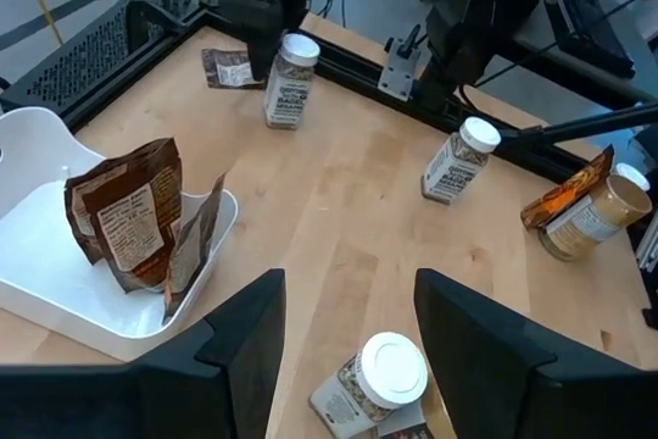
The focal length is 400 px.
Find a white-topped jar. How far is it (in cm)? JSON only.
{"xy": [375, 384], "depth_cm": 23.4}
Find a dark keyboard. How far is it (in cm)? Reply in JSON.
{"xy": [595, 46], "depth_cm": 78.5}
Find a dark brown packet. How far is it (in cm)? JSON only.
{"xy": [134, 205], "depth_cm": 26.3}
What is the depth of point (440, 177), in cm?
47.8
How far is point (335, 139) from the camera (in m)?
0.53
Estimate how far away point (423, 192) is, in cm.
50.7
